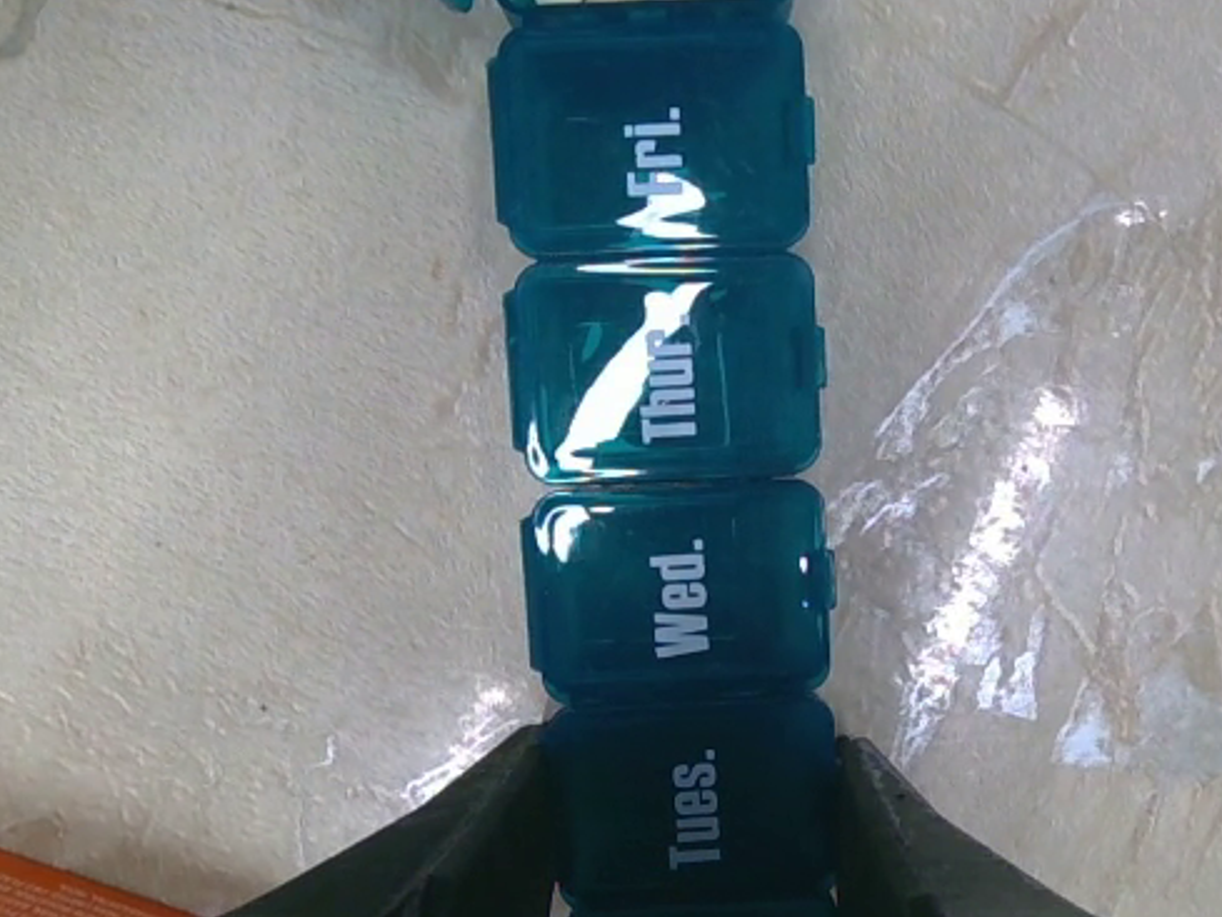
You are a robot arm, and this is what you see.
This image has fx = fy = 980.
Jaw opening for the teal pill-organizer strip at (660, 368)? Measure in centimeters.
2.8 cm
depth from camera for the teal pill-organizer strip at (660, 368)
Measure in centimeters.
The camera is 12.5 cm from the teal pill-organizer strip at (660, 368).
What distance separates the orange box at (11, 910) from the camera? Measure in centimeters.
It's about 13.8 cm away.
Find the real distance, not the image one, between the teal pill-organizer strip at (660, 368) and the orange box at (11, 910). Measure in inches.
That's roughly 4.8 in.
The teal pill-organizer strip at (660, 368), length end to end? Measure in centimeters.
Somewhere around 4.1 cm.
